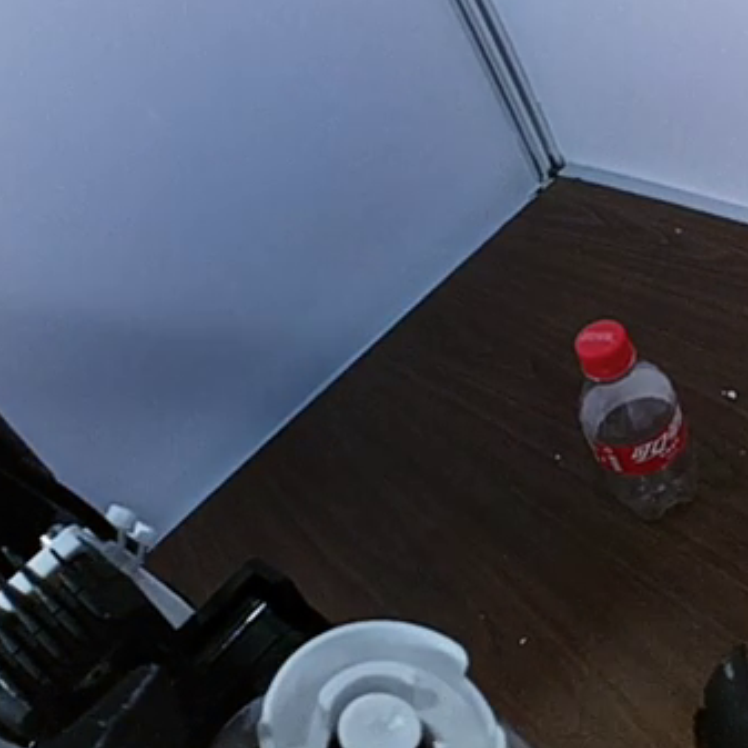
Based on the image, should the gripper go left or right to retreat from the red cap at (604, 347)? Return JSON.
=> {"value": "left"}
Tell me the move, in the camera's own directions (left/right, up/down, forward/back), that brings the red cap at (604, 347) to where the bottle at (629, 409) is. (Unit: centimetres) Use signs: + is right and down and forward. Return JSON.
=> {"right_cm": 2.0, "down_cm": 3.7, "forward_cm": 1.9}
